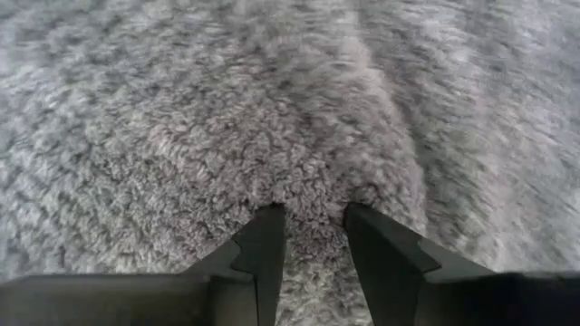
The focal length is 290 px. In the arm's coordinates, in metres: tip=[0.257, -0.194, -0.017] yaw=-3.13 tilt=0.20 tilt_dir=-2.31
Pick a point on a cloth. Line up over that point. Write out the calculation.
Cloth: pixel (198, 110)
Where the gripper would land: (319, 217)
Error right in the picture ≈ -0.042 m
Error up in the picture ≈ 0.039 m
Picture right, in the arm's axes = (cos(yaw), sin(yaw)) = (cos(-3.13), sin(-3.13)) = (-1.000, -0.012)
Picture up, in the arm's axes = (-sin(yaw), cos(yaw)) = (0.012, -1.000)
Move = error right × picture right + error up × picture up = -0.042 × (-1.000, -0.012) + 0.039 × (0.012, -1.000) = (0.042, -0.038) m
New position = tip + move = (0.257, -0.194) + (0.042, -0.038) = (0.299, -0.232) m
Distance to move = √(0.042² + (-0.038)²) = 0.057 m
Already lined up (within 0.02 m)? 0.057 ≥ 0.02, so no
